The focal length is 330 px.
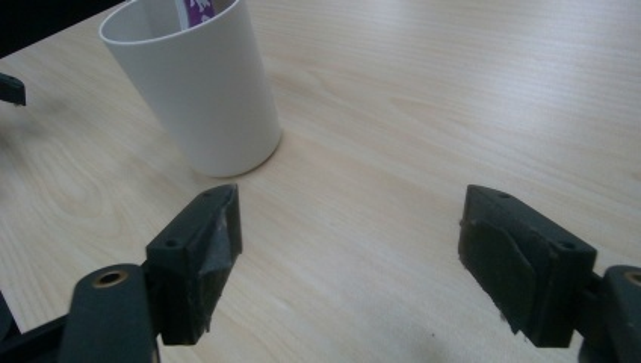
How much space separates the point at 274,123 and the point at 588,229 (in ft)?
0.599

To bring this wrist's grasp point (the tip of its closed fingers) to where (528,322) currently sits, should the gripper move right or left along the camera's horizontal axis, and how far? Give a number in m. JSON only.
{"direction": "right", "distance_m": 0.036}

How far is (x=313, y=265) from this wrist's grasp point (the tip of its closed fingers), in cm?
6.8

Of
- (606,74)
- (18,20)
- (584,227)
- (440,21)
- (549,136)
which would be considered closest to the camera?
(584,227)

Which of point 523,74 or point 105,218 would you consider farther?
point 523,74

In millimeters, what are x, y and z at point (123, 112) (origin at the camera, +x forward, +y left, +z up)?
(298, 180, 63)

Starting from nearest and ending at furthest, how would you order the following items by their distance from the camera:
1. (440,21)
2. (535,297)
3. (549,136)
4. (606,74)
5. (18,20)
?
(535,297)
(549,136)
(606,74)
(440,21)
(18,20)

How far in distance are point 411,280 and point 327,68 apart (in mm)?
201

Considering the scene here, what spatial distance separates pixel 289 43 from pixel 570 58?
24.1 cm

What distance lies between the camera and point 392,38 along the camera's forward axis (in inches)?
12.05

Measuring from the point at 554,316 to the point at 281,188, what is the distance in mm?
158

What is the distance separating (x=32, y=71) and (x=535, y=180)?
1.734ft

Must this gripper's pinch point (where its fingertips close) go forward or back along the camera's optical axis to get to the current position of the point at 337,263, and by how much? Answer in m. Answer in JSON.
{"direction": "forward", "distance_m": 0.055}

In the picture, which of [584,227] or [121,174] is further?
[121,174]

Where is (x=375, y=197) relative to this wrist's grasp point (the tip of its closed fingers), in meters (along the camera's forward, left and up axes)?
(0.078, -0.023, -0.003)

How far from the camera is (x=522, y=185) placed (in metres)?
0.179

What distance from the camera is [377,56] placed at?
289 millimetres

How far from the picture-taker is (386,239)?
0.172 m

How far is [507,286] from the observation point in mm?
77

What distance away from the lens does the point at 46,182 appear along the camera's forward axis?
25.2 centimetres

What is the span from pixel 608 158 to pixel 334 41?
0.236 meters

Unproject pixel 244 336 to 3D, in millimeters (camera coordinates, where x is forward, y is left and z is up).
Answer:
(151, 35, -72)

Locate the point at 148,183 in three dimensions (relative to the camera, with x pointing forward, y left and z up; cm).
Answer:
(23.0, 12.0, -0.2)

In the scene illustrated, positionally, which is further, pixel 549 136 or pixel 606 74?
pixel 606 74

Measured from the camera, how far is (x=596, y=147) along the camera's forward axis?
187 mm

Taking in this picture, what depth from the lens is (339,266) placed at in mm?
166

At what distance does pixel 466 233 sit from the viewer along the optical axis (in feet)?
0.310
